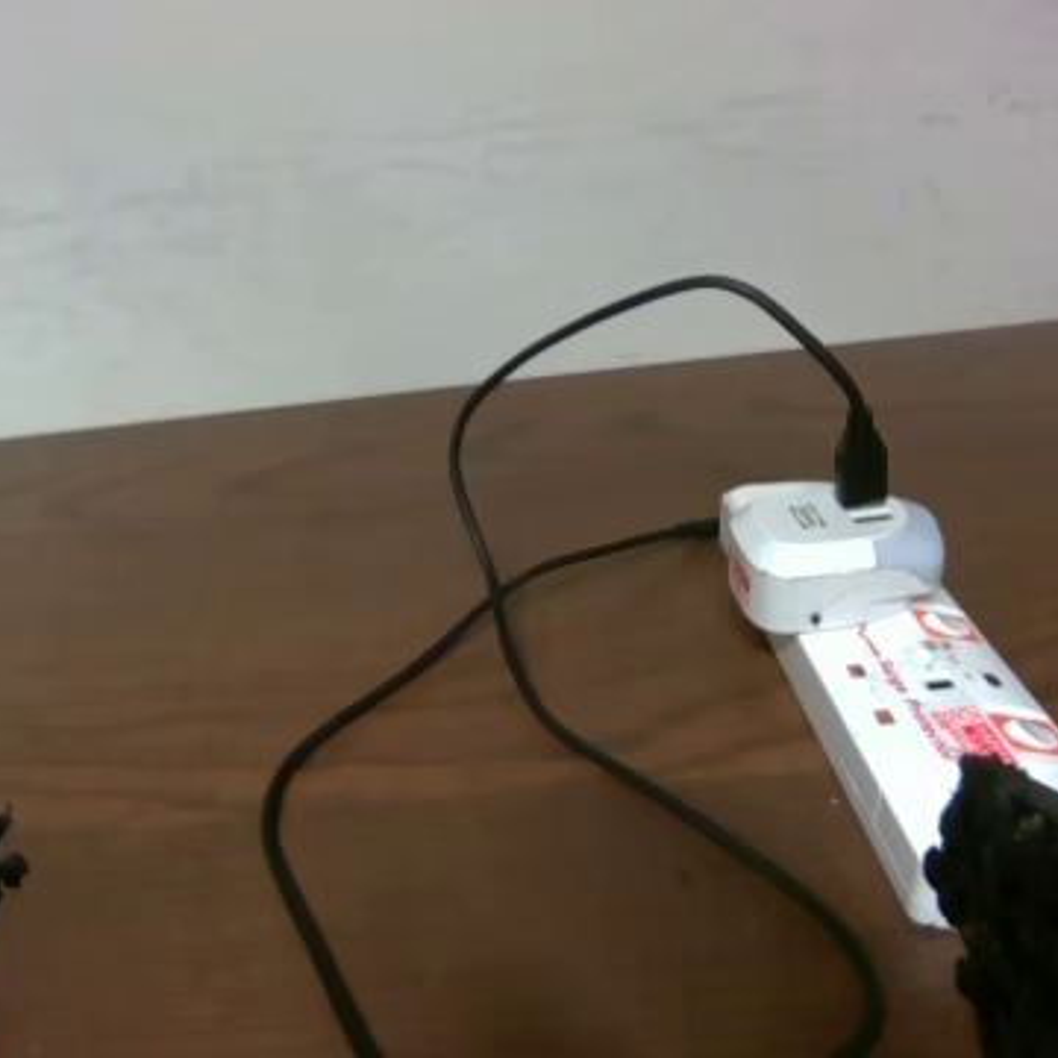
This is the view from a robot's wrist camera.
Jaw opening for the white adapter @ (836, 562) (meters)?
=> about 0.070 meters
